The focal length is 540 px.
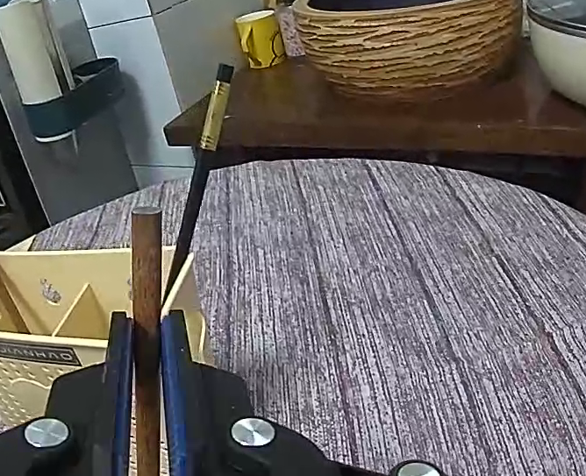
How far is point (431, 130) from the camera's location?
0.697 metres

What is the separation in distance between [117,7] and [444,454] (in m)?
0.865

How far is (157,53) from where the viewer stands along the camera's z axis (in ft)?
2.899

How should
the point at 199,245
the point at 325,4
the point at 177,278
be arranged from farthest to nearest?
1. the point at 325,4
2. the point at 199,245
3. the point at 177,278

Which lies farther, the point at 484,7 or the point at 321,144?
the point at 321,144

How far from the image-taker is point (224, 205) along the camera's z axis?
61.1 cm

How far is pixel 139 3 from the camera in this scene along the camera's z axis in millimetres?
835

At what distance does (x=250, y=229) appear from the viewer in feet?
1.851

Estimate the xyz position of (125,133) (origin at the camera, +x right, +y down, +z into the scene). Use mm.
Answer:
(-334, -210, 1032)

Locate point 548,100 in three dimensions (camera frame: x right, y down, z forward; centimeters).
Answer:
(37.6, -17.9, 69.3)

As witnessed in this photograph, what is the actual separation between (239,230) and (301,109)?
334 millimetres

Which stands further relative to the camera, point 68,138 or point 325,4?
point 325,4

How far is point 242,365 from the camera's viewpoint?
0.405m

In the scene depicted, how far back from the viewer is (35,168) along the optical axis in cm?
83.9

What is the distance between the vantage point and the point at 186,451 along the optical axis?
74 millimetres

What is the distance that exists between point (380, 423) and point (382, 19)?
0.525 meters

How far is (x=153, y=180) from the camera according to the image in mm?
1073

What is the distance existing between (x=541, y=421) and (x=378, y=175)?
14.11 inches

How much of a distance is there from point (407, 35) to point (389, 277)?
370mm

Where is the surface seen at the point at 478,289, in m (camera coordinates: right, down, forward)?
(0.156, 0.044, 0.430)

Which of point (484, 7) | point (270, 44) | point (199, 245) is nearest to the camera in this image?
point (199, 245)

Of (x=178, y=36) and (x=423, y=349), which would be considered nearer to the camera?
(x=423, y=349)

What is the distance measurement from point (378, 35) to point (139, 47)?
1.472 ft
